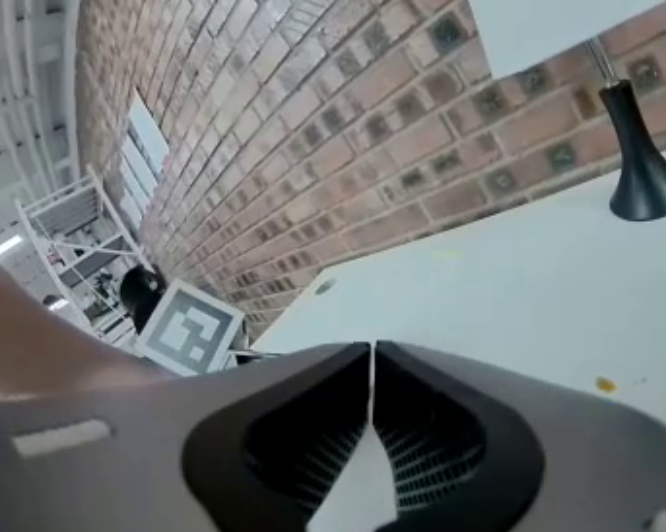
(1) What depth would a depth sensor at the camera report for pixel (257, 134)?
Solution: 657 mm
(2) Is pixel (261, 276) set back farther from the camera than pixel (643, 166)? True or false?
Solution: true
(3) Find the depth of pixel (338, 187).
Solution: 609 mm
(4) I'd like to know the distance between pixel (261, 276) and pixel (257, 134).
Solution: 561 mm
